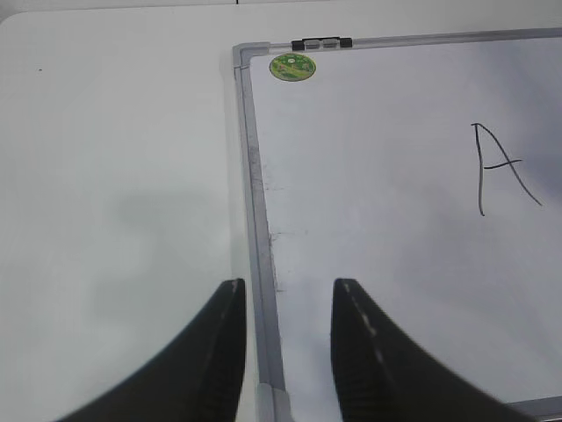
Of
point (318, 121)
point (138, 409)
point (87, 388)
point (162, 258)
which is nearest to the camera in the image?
point (138, 409)

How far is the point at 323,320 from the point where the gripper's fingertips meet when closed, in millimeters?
211

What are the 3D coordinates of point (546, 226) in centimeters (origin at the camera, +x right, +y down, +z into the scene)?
(22.9, 2.6, 37.6)

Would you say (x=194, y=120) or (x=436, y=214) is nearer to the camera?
(x=436, y=214)

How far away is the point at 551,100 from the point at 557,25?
0.572 ft

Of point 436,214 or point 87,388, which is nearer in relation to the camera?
point 87,388

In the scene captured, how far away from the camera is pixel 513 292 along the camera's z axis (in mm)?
336

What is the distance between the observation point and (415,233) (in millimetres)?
370

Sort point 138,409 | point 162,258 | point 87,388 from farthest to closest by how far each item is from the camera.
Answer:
point 162,258 → point 87,388 → point 138,409

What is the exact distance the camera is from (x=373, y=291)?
0.34 metres

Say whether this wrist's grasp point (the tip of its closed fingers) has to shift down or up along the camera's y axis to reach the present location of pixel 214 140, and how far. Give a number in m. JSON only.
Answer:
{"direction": "up", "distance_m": 0.090}

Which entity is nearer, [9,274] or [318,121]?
[9,274]

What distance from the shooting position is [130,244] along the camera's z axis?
366 mm

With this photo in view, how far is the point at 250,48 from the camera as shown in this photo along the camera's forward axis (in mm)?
537

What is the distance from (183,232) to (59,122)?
20.0cm

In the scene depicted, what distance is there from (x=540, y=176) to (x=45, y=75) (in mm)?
538

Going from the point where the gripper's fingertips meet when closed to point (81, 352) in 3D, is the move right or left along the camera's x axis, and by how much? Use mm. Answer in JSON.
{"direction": "left", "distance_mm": 145}

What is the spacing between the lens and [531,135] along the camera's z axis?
44.4 cm

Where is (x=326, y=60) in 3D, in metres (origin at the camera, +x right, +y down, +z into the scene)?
(0.054, -0.164, 0.523)

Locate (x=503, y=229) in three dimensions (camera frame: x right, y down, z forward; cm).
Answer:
(19.0, 2.8, 37.3)

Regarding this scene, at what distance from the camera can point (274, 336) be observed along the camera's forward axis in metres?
0.31

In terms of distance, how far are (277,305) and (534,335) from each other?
187 mm

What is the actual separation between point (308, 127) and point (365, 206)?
11.4cm

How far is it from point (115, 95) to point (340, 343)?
1.485 ft

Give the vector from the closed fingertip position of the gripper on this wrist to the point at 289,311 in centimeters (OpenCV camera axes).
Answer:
(0.4, 5.5, 20.5)

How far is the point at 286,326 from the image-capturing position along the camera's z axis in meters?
0.32

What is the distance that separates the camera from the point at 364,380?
83 mm
